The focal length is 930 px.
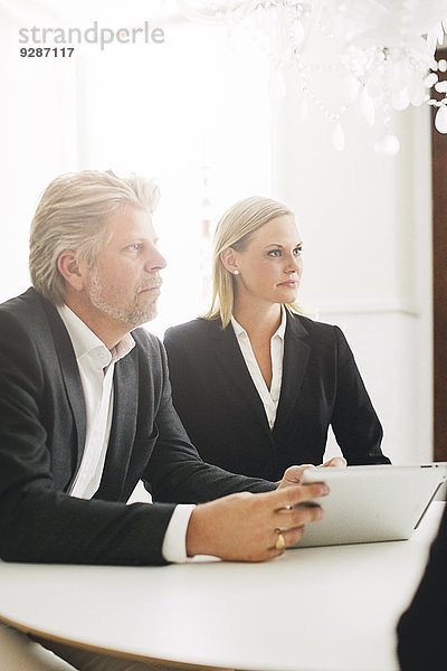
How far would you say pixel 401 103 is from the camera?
2.33 meters

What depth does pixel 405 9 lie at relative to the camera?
181 cm

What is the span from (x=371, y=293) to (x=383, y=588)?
3.07m

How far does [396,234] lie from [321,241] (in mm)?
362

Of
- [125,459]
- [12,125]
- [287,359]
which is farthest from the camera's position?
[12,125]

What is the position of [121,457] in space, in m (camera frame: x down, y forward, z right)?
(0.25, 1.89, -0.21)

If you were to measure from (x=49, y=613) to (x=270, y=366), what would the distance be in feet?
5.10

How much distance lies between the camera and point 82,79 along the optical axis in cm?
442

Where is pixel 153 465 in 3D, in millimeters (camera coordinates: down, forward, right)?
(288, 2070, -155)

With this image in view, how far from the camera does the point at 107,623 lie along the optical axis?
1198 millimetres

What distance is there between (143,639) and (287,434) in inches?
60.8

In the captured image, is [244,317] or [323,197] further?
[323,197]

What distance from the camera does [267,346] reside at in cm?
276

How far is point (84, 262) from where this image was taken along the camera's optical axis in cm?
195

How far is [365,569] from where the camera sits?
1.47m

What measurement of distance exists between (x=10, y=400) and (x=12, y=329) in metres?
0.16

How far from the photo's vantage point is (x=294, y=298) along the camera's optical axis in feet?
9.06

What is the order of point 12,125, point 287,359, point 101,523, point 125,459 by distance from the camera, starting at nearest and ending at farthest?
point 101,523 → point 125,459 → point 287,359 → point 12,125

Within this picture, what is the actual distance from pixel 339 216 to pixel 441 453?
1.20 m

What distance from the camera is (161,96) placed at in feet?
14.9

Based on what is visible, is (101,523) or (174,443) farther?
(174,443)

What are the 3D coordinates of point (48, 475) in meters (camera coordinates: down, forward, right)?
(0.24, 1.60, -0.30)

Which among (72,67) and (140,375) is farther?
(72,67)
